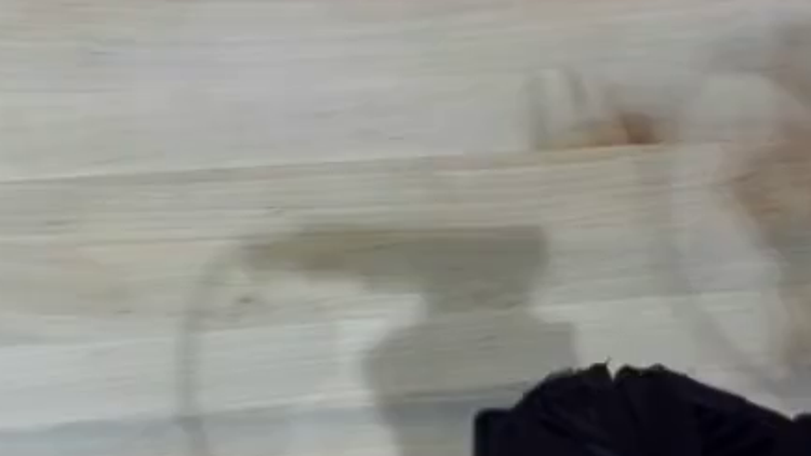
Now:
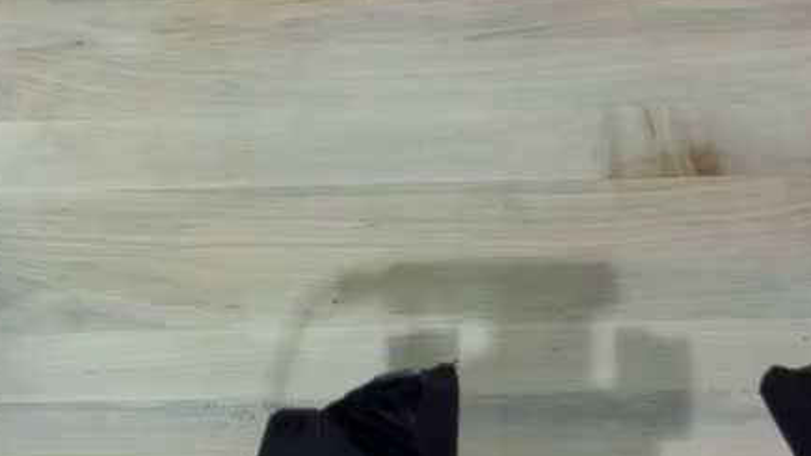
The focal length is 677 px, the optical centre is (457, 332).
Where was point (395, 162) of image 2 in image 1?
[299, 140]
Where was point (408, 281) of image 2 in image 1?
[324, 274]
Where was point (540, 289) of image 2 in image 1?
[470, 274]
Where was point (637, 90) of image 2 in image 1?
[563, 51]
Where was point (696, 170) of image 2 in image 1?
[628, 138]
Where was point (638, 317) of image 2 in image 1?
[575, 299]
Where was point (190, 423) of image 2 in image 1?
[85, 447]
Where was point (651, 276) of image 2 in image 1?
[587, 254]
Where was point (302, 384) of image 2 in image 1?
[211, 394]
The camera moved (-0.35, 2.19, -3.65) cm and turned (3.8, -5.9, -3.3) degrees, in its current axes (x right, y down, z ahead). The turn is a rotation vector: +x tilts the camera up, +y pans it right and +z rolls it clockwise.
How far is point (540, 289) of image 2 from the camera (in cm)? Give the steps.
In image 1: (470, 274)
Lens distortion: small
With the camera's turn undone = (470, 274) rotated by (-3.8, 5.9, 3.3) degrees = (542, 322)
Parallax in y = 322 - 289 = 33 px
Pixels from centre = 322 - 332 = -10 px
Depth = (focal length × move down - pixels from centre × move ahead) / parallax = (677 × 2.19 - (-10) × (-3.65)) / 33 = (1482.63 - 36.5) / 33 = 1446.13 / 33 = 43.8 cm
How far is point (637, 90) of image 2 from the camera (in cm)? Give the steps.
In image 1: (563, 51)
Lens distortion: small
With the camera's turn undone = (563, 51) rotated by (-3.8, 5.9, 3.3) degrees = (647, 105)
Parallax in y = 105 - 90 = 15 px
Pixels from centre = 105 - 332 = -227 px
Depth = (focal length × move down - pixels from centre × move ahead) / parallax = (677 × 2.19 - (-227) × (-3.65)) / 15 = (1482.63 - 828.55) / 15 = 654.08 / 15 = 43.6 cm
